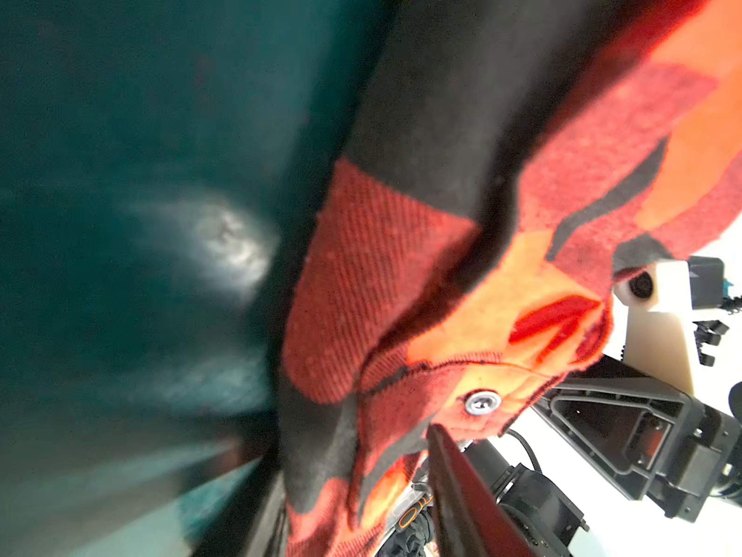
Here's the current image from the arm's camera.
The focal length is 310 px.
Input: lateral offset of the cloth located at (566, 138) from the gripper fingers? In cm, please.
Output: Right by 3.2 cm
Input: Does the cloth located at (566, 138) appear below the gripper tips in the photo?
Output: No
